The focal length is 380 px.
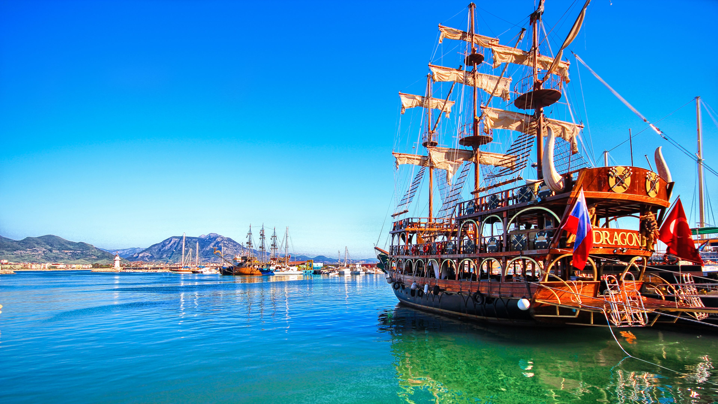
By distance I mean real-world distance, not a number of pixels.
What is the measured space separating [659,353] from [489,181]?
60.5 ft

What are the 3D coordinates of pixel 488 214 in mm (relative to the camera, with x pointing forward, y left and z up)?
(22891, -7858, -766)

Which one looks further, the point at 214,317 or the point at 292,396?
the point at 214,317

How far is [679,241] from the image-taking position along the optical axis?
1892 cm

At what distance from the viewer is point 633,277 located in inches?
764

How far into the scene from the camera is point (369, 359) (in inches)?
635

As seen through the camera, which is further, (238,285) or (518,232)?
(238,285)

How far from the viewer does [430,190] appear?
4647cm

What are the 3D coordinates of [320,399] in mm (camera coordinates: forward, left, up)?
(11414, 1151, -5978)

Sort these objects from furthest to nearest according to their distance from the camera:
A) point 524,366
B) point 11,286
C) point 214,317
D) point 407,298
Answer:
point 11,286 > point 407,298 > point 214,317 > point 524,366

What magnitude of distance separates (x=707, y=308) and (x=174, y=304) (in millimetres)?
41686

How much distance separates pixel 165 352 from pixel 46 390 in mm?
5236

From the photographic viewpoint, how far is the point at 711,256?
36.0 meters

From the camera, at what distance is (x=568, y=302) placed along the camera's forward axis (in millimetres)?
17312

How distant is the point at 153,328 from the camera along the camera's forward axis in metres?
24.5

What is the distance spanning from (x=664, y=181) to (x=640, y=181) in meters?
2.11

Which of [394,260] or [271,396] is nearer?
[271,396]

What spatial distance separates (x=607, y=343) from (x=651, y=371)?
14.9ft

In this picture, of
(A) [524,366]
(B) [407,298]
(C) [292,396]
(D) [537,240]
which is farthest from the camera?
(B) [407,298]

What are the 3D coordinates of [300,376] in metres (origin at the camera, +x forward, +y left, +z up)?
(13.72, 2.12, -6.34)

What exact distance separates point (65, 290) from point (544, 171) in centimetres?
7073

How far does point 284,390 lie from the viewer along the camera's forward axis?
12258 millimetres

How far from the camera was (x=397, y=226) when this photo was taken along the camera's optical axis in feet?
122
